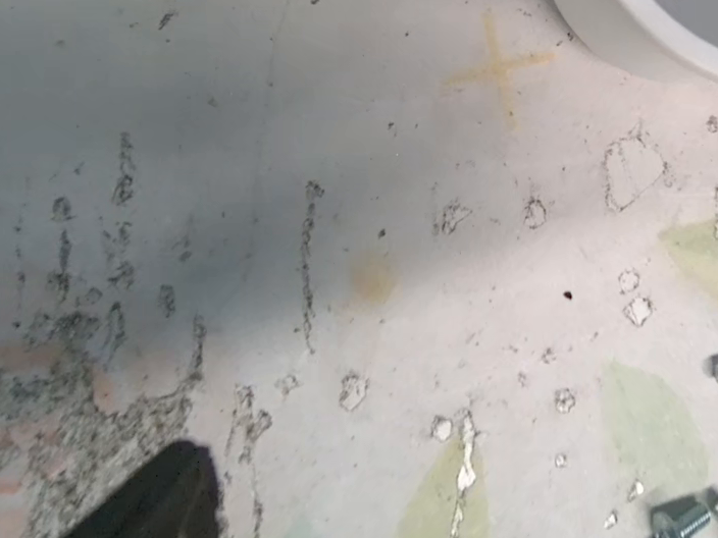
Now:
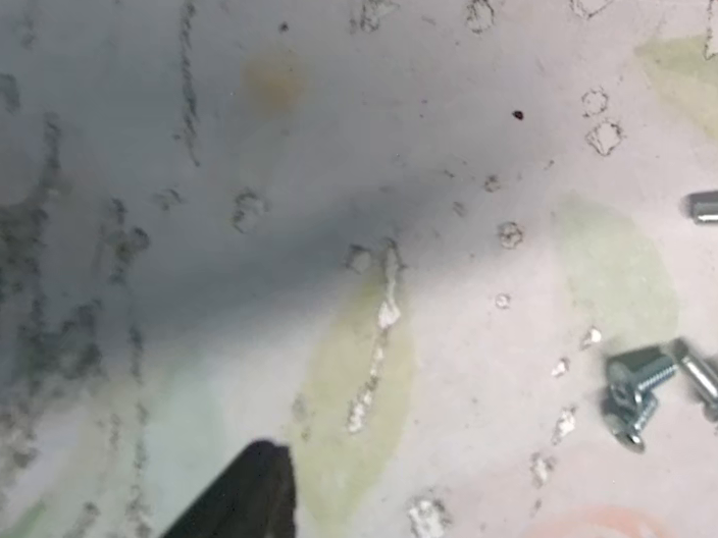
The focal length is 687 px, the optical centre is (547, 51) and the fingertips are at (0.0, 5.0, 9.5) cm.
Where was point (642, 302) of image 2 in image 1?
[677, 455]
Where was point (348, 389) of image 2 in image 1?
out of view
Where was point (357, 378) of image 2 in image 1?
out of view
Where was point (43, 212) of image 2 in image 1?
[188, 400]
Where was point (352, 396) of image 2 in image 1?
out of view
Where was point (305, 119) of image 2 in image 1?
[398, 309]
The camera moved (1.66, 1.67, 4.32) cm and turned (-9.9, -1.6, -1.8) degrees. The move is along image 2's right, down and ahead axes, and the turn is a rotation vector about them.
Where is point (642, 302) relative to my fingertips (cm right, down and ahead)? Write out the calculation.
In image 1: (677, 455)
Lens distortion: small
With the camera's turn undone = (677, 455) rotated by (9.9, 1.6, 1.8) degrees = (676, 314)
Shift in x = 676 − 642 = 34 px
Pixels from centre = 676 − 547 = 129 px
Depth = (focal length × move right − pixels from centre × move ahead) / shift = (687 × 1.66 − 129 × 4.32) / 34 = (1140.42 − 557.28) / 34 = 583.14 / 34 = 17.2 cm
Right of the camera ≈ 2.4 cm
Down from the camera ≈ 5.8 cm
Offset = (right, down, depth) − fingertips = (2.4, 5.8, 17.2) − (0.0, 5.0, 9.5) = (2.4, 0.8, 7.7) cm
Between the fingers? no
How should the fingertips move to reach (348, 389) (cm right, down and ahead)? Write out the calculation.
In image 1: out of view, so can't triangulate
Estimated depth ≈ 15.4 cm
Right of the camera ≈ -4.4 cm
Down from the camera ≈ 7.1 cm
Offset = (right, down, depth) − fingertips = (-4.4, 7.1, 15.4) − (0.0, 5.0, 9.5) = (-4.4, 2.1, 5.9) cm
Between the fingers? no
